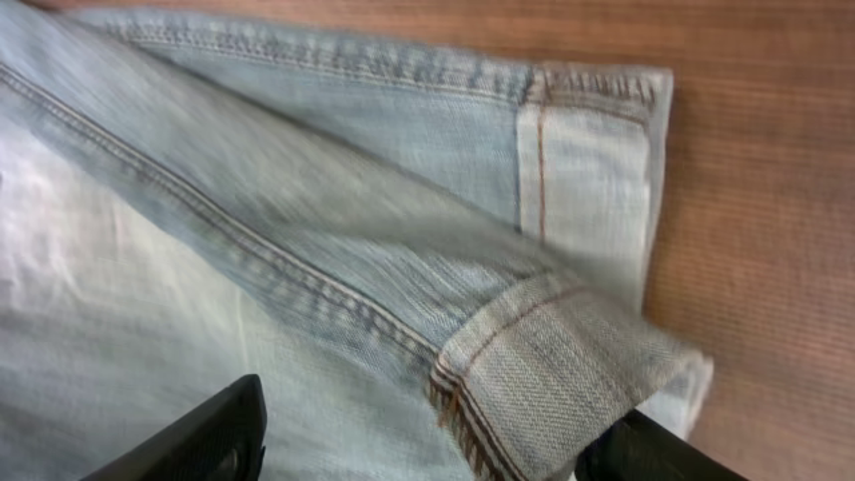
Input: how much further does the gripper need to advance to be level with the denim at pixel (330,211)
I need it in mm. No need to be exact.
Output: 75 millimeters.
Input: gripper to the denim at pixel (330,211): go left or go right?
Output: Left.
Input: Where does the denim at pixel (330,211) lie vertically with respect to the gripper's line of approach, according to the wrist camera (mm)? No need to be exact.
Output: Up: 15 millimeters.
